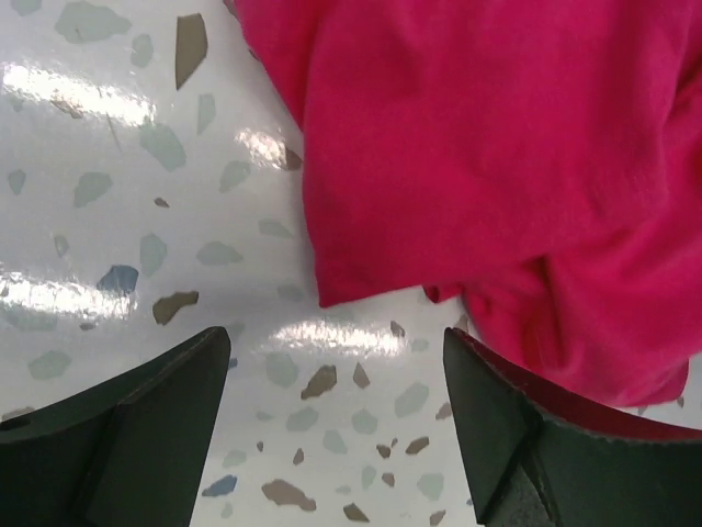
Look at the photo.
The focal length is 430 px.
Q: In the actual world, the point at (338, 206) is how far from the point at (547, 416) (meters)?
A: approximately 0.11 meters
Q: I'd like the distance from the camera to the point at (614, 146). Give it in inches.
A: approximately 6 inches
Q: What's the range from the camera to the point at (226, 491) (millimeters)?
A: approximately 194 millimeters
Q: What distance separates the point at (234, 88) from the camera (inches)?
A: approximately 6 inches
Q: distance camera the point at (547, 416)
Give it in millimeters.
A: approximately 76 millimeters
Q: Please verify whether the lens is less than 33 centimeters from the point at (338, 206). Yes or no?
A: yes
